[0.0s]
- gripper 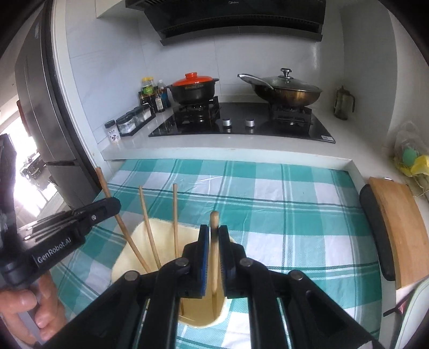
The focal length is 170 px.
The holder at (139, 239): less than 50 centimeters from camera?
yes
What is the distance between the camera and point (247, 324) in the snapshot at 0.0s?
20.1 centimeters
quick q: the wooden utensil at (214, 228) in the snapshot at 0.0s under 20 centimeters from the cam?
yes
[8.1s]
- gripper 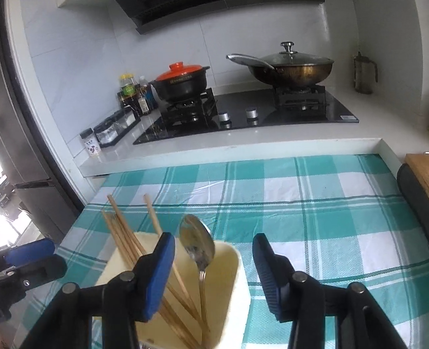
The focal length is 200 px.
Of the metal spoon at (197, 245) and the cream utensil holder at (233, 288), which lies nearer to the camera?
the cream utensil holder
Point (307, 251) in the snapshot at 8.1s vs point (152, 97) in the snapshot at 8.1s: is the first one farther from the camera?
no
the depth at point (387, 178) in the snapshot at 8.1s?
35.1 centimeters
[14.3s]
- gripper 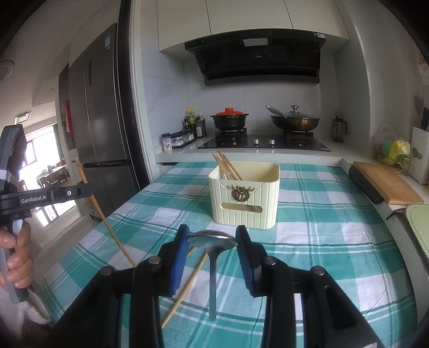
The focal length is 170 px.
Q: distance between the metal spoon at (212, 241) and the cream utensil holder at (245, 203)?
26.0 centimeters
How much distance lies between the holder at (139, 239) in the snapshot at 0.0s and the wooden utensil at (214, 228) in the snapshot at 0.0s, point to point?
16.2 centimeters
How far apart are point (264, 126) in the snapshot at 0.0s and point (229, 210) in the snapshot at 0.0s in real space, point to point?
38.0 centimeters
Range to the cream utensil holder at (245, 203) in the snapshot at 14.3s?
35.5 centimeters
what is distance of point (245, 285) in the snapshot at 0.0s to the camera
6.8 centimeters
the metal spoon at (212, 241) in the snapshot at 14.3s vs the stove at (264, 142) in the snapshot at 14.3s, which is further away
the stove
